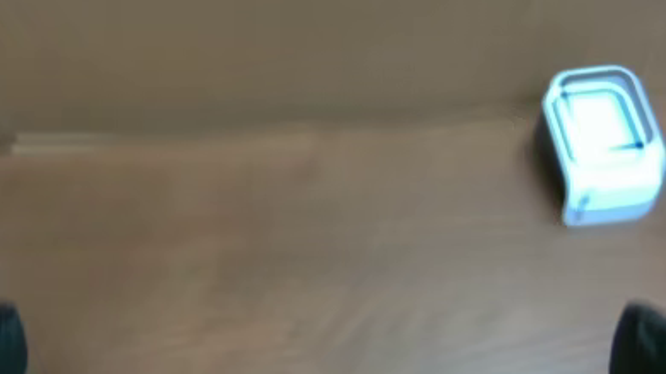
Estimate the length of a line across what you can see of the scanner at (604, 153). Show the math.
Physical size ~ 15.9 cm
Endpoints: (577, 68), (627, 221)
Apparent size = sqrt((627 - 577)**2 + (221 - 68)**2) = 161 px
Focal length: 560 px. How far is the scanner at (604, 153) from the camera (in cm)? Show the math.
Distance from the camera = focal length * physical size / apparent size = 560 * 15.9 / 161 = 55.3 cm
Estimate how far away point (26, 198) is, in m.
0.641
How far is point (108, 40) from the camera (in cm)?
63.8
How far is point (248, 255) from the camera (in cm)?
56.0
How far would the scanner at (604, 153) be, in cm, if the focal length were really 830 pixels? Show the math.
Distance from the camera = focal length * physical size / apparent size = 830 * 15.9 / 161 = 82.0 cm
